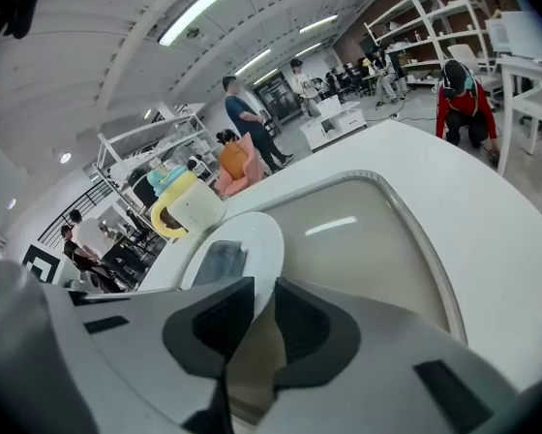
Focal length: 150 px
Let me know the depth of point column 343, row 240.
5 inches
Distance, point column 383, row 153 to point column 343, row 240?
6 inches
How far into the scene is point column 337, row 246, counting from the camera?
5 inches
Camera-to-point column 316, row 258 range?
6 inches
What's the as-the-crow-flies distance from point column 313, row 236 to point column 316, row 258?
1 inch
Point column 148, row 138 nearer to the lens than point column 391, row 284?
no
